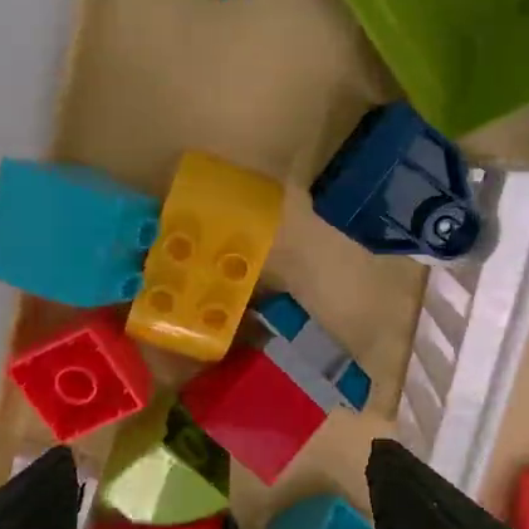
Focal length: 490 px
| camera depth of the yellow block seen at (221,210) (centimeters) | 14 |
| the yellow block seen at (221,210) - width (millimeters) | 31 |
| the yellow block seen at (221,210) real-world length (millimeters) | 58 |
